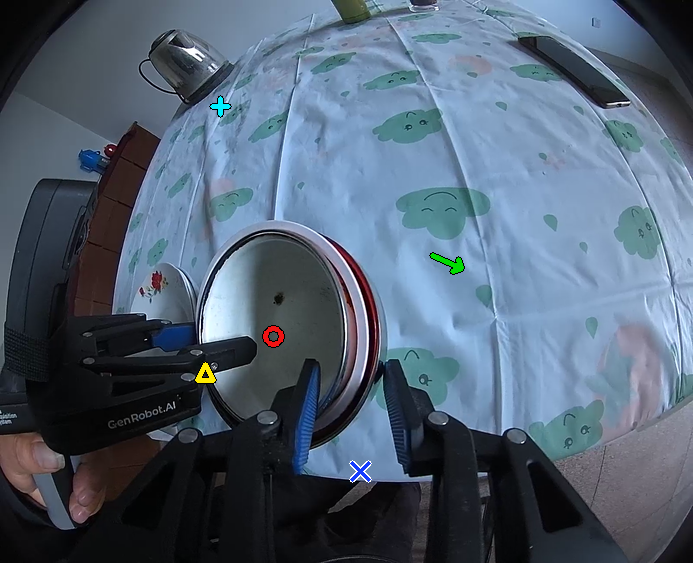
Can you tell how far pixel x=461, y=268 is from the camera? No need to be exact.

167 millimetres

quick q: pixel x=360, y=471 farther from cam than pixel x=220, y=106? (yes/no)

No

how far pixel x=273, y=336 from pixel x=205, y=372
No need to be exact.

63 millimetres

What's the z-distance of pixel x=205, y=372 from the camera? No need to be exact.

125 millimetres

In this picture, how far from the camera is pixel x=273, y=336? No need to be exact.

182 millimetres

